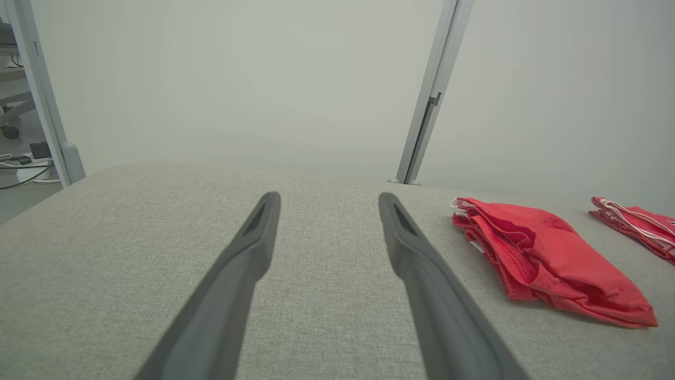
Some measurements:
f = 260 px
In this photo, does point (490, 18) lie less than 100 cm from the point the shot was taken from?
yes

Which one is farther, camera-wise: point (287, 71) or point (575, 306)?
point (287, 71)

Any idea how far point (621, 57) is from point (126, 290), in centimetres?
109.9 cm

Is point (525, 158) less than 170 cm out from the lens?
yes

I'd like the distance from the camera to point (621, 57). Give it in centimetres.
63.6 cm

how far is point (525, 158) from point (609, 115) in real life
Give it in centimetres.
25.1 cm

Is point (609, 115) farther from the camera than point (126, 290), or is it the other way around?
point (609, 115)

